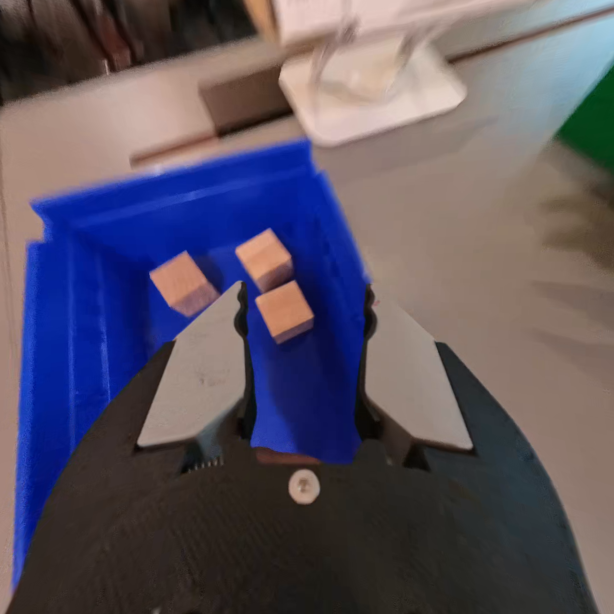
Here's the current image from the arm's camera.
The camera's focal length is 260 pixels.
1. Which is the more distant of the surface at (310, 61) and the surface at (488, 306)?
It would be the surface at (310, 61).
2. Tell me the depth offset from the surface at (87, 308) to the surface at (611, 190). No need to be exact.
Just about 11 cm.
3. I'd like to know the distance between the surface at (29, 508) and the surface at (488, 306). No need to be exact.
~37 cm
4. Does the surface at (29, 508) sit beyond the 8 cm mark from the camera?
yes
